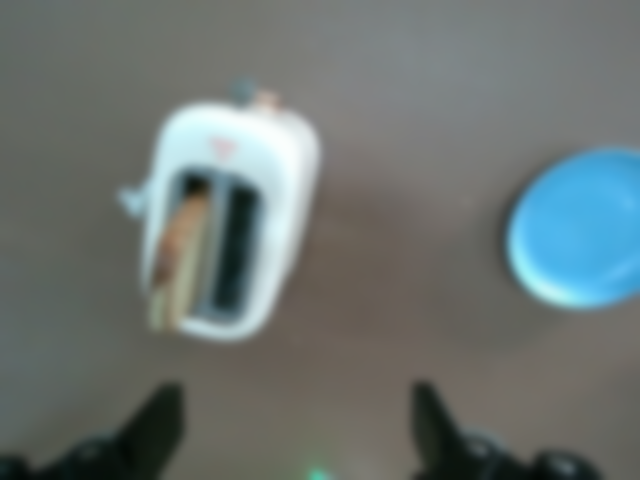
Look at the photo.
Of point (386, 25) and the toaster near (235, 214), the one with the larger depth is point (386, 25).
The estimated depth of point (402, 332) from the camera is 55.5 cm.
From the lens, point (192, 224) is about 31.0 cm away.
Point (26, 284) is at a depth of 57.5 cm.
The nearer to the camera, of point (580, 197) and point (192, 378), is point (580, 197).
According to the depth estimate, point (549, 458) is 9.7 cm from the camera.
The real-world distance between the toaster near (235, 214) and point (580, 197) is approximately 41.2 cm.
